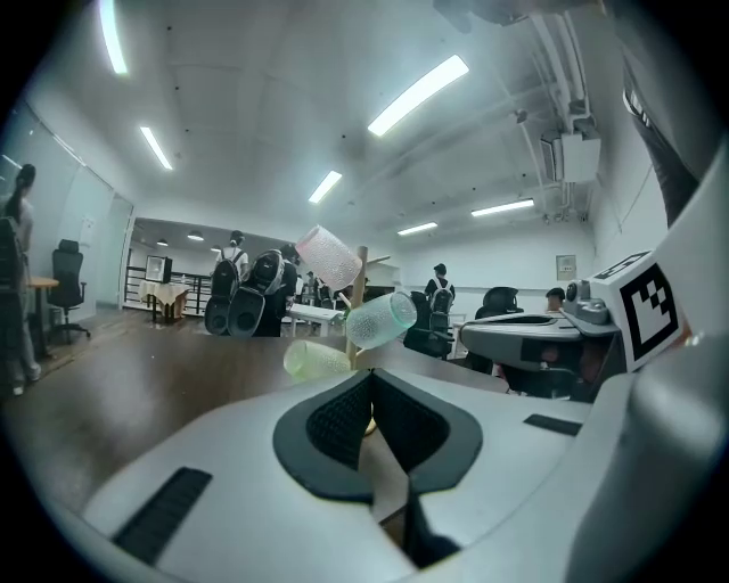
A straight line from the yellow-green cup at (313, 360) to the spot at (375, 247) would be 6.0 m long.
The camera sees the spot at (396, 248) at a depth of 6.7 m.
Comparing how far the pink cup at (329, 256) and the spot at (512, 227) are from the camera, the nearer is the pink cup at (329, 256).
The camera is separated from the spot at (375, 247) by 6.1 m.
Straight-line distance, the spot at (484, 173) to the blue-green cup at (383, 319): 4.1 m.
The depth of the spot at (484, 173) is 2.7 m.
